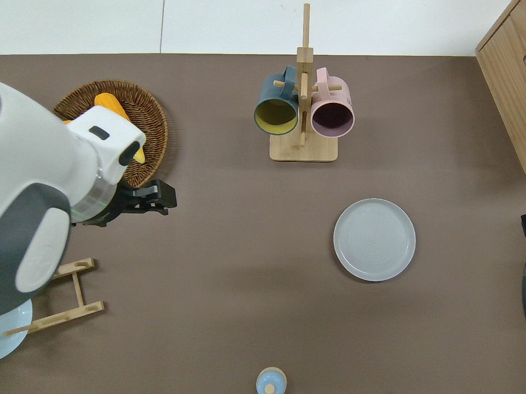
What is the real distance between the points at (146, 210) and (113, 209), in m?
0.07
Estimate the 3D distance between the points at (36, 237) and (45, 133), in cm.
8.1
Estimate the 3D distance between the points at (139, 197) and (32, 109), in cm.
21.4
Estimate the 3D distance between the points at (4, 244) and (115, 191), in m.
0.17
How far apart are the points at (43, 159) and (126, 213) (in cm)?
20.8
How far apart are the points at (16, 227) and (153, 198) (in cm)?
21.6
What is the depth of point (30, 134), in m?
0.28
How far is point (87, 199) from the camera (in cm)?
37.8
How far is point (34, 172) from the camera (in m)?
0.29
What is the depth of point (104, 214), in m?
0.44
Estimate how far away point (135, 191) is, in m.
0.49
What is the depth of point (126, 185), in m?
0.46
